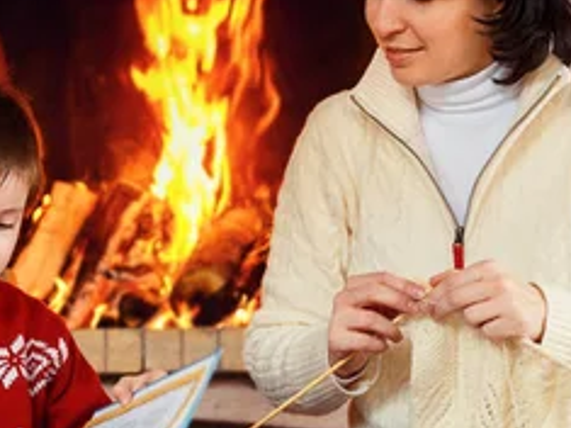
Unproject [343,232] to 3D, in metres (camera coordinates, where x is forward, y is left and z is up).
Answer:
(1.62, -0.05, -0.02)

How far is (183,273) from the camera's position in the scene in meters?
2.54

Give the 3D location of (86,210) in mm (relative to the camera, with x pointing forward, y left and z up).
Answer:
(2600, 283, 5)

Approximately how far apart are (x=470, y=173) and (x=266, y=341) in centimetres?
23

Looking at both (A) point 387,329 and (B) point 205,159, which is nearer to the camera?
(A) point 387,329

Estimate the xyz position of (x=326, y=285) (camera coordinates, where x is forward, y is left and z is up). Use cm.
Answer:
(160, -4, -6)

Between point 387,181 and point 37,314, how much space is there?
383 mm

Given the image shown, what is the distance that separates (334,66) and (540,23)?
44.0 inches

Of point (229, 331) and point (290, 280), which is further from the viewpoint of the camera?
point (229, 331)

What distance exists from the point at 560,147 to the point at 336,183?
0.68 ft

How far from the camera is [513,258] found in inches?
59.6

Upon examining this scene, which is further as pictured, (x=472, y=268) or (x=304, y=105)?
(x=304, y=105)

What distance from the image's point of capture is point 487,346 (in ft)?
4.79

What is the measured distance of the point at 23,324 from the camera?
67.4 inches

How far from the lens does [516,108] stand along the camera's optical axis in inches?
62.3

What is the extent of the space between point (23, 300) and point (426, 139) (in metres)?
0.43

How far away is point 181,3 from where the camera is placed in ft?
8.65

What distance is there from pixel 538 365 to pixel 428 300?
13 centimetres

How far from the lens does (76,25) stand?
269 cm

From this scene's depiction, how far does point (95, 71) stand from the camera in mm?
2678

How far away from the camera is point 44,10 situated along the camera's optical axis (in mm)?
2702
